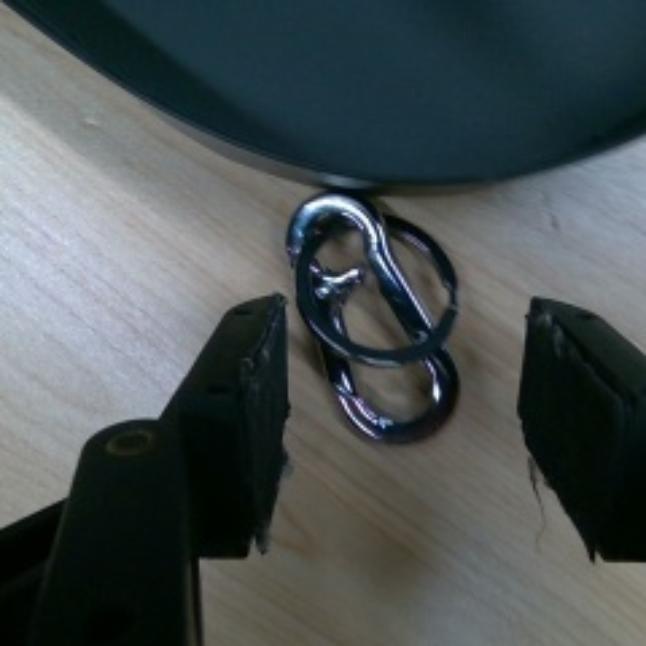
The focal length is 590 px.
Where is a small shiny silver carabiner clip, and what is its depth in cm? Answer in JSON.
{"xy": [332, 213], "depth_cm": 10.9}
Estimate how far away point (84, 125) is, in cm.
10.6
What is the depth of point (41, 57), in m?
0.105
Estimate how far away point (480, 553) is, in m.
0.121
